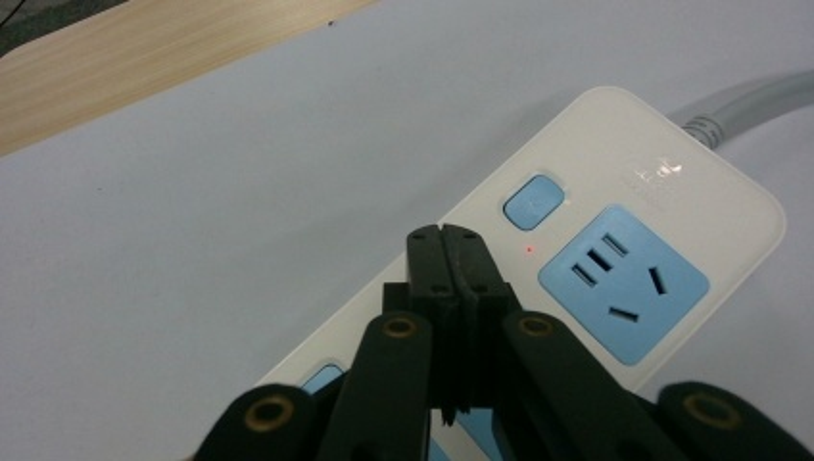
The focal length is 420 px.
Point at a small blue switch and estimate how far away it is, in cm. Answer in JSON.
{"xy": [532, 202], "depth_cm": 12.6}
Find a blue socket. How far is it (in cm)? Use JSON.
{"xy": [624, 281], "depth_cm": 11.5}
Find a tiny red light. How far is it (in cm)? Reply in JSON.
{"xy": [528, 250], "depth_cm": 12.1}
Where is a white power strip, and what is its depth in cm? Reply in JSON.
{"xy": [634, 152], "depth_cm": 12.7}
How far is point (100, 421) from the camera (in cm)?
15.1
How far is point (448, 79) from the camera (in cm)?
17.9
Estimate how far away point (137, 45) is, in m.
0.241
